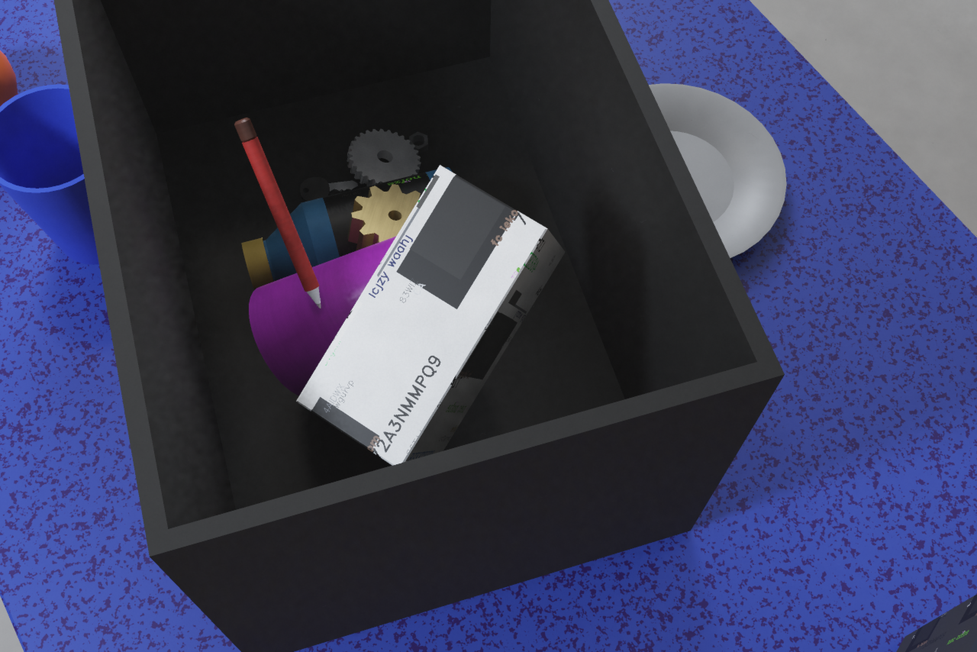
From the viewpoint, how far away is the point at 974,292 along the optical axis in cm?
72.4

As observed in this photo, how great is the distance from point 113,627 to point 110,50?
32.8 centimetres

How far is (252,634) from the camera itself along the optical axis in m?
0.557

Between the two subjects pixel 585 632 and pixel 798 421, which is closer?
pixel 585 632

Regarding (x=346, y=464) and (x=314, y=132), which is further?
(x=314, y=132)

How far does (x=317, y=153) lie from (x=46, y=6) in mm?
250

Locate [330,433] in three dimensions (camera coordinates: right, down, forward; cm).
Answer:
(-9.5, 6.5, 67.0)

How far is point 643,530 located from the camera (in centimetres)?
61.4

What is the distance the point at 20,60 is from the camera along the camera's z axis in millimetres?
802

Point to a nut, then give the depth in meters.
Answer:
(419, 138), 0.768 meters

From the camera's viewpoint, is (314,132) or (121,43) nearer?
(121,43)

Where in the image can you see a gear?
[384, 148]

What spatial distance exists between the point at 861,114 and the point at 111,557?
4.098ft

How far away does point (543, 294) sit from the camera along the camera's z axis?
716 mm

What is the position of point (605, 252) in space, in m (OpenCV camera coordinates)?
(0.068, -0.042, 0.638)

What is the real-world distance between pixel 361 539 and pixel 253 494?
0.197 m

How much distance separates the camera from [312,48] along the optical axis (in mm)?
743

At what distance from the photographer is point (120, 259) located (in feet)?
1.561

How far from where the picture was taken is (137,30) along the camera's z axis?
68.3cm
